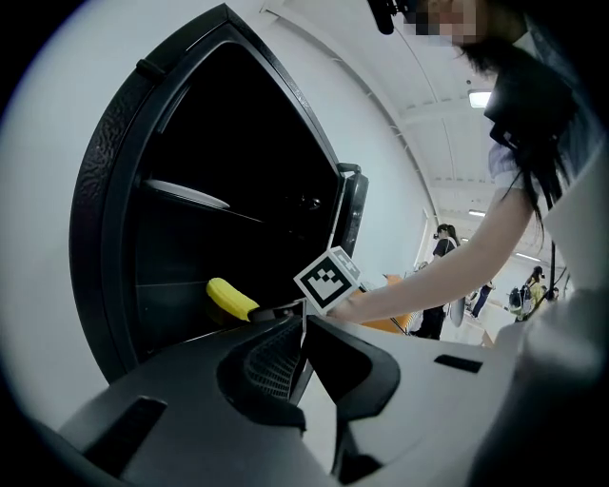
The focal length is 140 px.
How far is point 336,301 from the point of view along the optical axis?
180 millimetres

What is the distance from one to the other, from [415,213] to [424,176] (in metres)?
0.827

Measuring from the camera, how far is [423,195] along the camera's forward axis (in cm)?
264.5

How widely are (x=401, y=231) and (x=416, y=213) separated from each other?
0.871 metres

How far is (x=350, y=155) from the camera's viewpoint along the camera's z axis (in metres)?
1.157

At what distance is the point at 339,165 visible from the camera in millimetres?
303

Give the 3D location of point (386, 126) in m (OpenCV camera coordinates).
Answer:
(1.089, -1.575, 1.447)

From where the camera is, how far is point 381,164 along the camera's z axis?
1.459 m

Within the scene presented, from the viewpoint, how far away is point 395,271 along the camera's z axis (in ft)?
7.188

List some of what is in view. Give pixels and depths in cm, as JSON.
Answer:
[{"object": "corn", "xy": [231, 299], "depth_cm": 26.4}]

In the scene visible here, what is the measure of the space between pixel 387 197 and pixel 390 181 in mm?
238

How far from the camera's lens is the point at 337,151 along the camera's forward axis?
3.492 feet

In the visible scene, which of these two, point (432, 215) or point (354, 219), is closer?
point (354, 219)

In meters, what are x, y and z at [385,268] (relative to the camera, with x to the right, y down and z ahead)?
(1.177, 0.369, 1.924)

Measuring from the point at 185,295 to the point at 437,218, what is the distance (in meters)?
5.639

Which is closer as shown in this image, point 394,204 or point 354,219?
point 354,219

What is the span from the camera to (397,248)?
205.9 cm

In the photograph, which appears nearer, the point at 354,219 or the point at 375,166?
the point at 354,219
